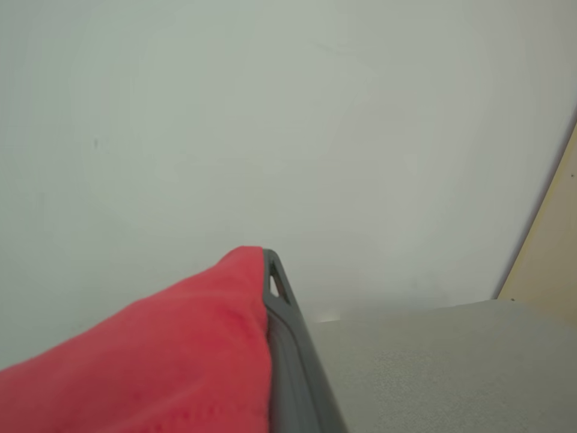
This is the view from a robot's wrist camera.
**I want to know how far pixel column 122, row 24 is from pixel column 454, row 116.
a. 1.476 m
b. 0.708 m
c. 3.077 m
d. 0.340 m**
b

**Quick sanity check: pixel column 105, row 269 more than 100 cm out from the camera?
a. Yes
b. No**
b

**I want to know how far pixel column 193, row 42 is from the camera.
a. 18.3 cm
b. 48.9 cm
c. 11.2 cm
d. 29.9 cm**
b

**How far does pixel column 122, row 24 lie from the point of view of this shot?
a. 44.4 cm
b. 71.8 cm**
a

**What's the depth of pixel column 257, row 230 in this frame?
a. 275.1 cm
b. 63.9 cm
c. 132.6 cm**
b

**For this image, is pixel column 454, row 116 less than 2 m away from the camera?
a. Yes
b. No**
a

